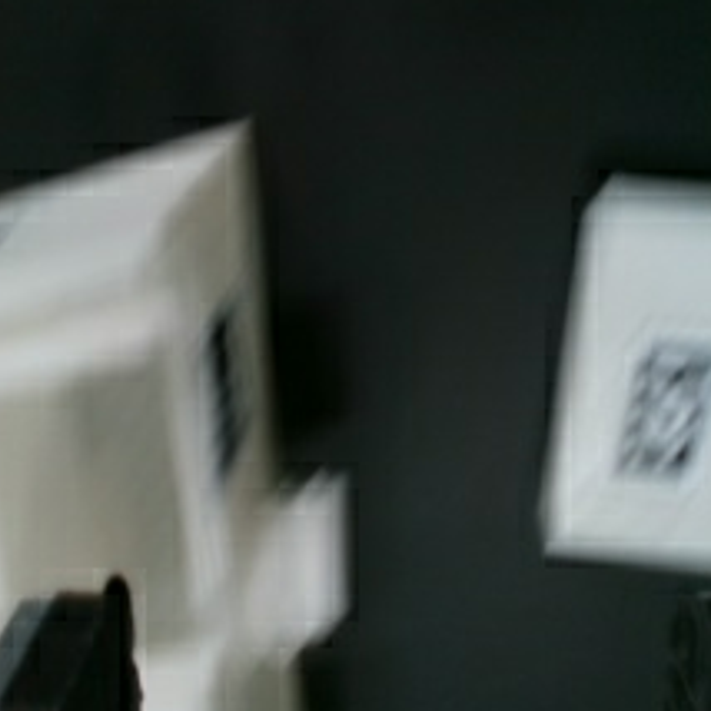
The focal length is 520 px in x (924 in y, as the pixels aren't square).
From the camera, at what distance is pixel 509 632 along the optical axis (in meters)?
0.180

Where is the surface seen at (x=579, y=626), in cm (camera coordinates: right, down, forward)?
(7.6, 5.1, 17.7)

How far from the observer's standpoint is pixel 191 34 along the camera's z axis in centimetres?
14.5

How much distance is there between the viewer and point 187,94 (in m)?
0.148

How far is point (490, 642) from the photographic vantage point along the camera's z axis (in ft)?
0.594

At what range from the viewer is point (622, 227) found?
140 millimetres

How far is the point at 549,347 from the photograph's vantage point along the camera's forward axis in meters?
0.157

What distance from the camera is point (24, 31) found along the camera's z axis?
0.148m

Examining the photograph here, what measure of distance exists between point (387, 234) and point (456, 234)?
0.020 m

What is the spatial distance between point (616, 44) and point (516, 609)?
104 millimetres

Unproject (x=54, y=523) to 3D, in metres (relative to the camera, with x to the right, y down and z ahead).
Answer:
(-0.093, 0.029, 0.164)

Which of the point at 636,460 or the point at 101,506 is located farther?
the point at 101,506

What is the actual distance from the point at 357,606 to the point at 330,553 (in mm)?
47

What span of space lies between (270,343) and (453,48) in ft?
0.238

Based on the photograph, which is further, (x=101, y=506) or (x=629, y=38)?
(x=101, y=506)

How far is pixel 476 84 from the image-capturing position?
142 millimetres

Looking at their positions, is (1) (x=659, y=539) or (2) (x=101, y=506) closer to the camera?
(1) (x=659, y=539)

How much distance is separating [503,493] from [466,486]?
0.039ft

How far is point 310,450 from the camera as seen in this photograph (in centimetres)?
17.0

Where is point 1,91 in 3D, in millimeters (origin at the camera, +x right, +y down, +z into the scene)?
(-101, -43, 152)

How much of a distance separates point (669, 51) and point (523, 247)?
0.046 meters
